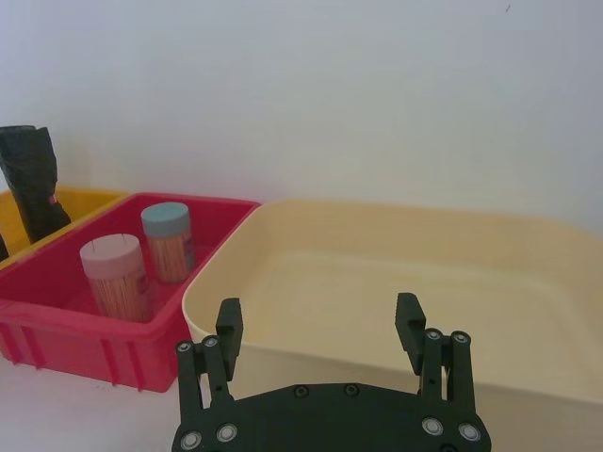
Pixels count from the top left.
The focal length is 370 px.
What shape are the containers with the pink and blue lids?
They are cylindrical.

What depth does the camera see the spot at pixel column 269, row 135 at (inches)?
17.7in.

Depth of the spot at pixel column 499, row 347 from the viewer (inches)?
13.4in.

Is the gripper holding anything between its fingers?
No, there is nothing between the gripper's fingers.

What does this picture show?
A dark two-fingered gripper is in front of a large cream bin, with a red bin holding two toothpick containers and a yellow bin with black items to the left, all against a pale wall.

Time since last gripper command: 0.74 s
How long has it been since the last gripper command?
It has been 0.74 s since the last gripper command.

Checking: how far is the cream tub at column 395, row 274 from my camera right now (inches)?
17.5in.

